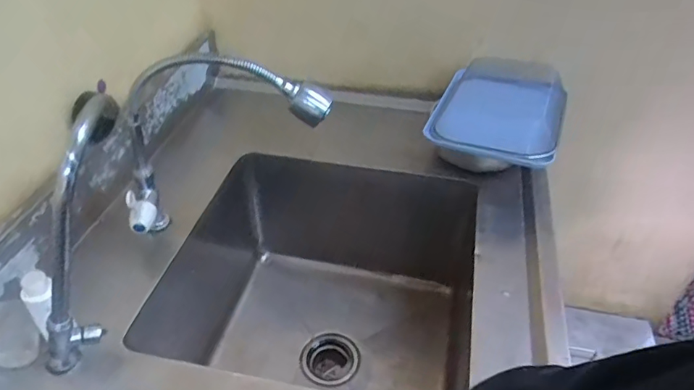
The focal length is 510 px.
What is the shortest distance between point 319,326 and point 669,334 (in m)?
1.236

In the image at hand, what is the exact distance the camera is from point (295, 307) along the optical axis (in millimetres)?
1099

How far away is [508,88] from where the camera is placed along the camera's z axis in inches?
42.50

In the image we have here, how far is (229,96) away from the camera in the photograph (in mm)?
1184

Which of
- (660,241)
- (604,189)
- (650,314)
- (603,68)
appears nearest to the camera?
(603,68)

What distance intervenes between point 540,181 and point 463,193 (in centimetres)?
19.4

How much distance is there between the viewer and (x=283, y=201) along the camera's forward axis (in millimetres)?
1089

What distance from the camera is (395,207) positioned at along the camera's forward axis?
1.048m

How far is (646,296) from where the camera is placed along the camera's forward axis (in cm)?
134.9

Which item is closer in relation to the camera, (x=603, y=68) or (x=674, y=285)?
(x=603, y=68)

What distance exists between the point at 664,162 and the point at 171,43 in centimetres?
118.7

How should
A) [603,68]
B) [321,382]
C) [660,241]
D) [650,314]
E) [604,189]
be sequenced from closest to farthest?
[603,68] → [321,382] → [604,189] → [660,241] → [650,314]

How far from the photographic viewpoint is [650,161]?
1.013m

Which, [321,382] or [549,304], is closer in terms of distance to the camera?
[321,382]

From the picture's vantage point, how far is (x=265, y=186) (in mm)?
1067

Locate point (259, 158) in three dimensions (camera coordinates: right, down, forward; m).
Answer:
(-0.170, -0.071, 0.999)

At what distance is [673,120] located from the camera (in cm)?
92.2

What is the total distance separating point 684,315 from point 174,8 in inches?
70.98

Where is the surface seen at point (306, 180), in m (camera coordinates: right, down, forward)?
(-0.082, -0.028, 1.027)

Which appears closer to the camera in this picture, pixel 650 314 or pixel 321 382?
pixel 321 382

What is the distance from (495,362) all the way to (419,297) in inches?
15.18

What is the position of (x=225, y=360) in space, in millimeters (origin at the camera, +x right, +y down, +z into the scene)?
(-223, 304, 940)

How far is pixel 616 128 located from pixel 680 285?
26.74 inches
